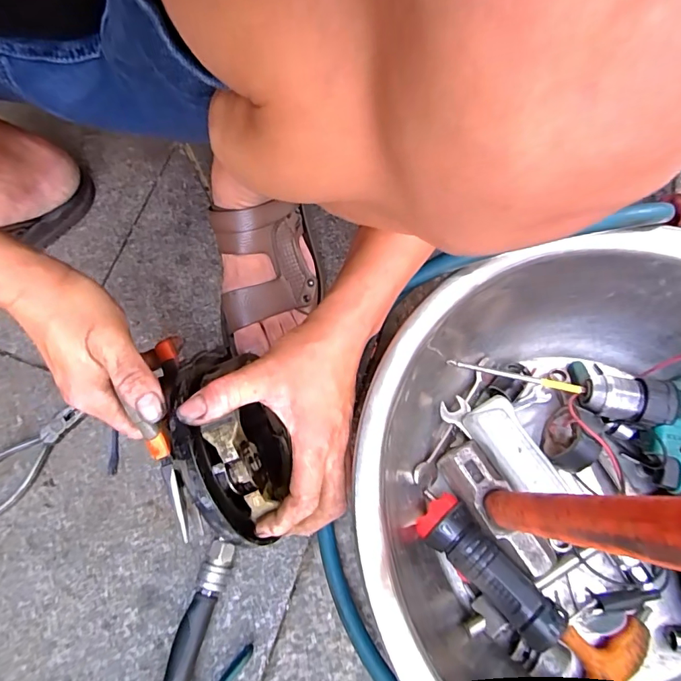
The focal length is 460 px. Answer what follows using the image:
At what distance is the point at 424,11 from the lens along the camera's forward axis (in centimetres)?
8.1

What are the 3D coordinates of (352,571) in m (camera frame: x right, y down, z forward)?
(0.011, 0.209, 0.412)

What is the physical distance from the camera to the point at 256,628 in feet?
1.291

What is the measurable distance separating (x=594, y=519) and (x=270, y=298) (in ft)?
1.038

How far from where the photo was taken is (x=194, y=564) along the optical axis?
0.412 m

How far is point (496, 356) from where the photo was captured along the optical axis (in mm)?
471

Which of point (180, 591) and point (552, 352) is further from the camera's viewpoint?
point (552, 352)

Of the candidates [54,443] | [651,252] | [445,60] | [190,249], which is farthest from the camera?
[190,249]

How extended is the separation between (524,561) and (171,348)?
342 mm

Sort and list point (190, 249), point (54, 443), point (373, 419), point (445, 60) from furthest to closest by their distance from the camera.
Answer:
point (190, 249) → point (54, 443) → point (373, 419) → point (445, 60)

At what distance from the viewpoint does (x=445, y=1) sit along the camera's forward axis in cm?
7.7

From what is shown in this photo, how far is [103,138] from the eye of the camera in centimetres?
54.2

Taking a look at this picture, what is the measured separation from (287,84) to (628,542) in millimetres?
230

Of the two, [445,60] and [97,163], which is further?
[97,163]

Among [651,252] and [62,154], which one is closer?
[651,252]

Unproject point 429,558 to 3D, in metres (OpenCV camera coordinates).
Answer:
(0.079, 0.194, 0.405)

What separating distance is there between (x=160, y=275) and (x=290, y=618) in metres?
0.363

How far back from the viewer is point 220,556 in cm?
39.3

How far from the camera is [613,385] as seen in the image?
1.345 feet

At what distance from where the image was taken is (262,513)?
31.1 cm

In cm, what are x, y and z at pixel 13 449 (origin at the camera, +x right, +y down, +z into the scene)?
(-31.7, 10.5, 44.1)

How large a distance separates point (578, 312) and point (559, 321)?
0.063ft
